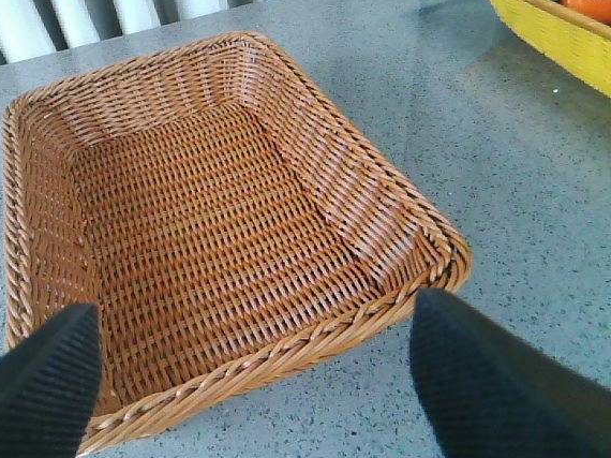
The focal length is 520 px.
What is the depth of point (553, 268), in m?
0.339
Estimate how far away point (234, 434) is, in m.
0.288
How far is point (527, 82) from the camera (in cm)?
49.2
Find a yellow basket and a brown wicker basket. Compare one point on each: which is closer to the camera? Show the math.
Yellow basket: at (569, 37), depth ≈ 47.5 cm
Brown wicker basket: at (193, 192), depth ≈ 41.9 cm
Depths: 41.9 < 47.5
Closer to the camera: brown wicker basket
